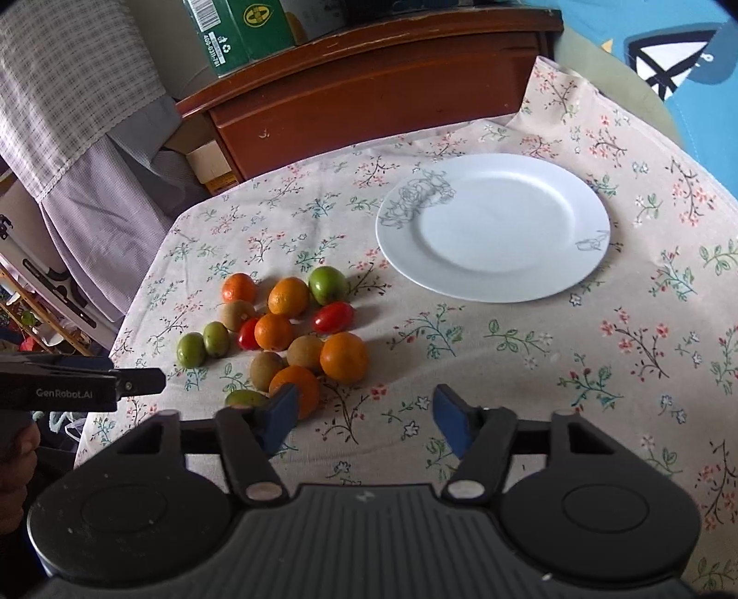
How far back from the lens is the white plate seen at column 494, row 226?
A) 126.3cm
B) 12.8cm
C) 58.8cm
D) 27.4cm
D) 27.4cm
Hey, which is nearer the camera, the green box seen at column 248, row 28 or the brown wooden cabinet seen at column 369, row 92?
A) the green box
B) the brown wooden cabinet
A) the green box
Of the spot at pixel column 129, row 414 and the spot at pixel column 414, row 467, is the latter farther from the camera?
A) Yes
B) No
B) No
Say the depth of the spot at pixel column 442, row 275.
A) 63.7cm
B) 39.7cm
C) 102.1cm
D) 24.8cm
D) 24.8cm
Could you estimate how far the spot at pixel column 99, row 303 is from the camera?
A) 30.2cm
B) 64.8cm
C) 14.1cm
B) 64.8cm
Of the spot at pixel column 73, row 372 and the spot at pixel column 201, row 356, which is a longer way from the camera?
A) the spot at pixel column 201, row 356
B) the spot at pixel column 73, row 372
A) the spot at pixel column 201, row 356
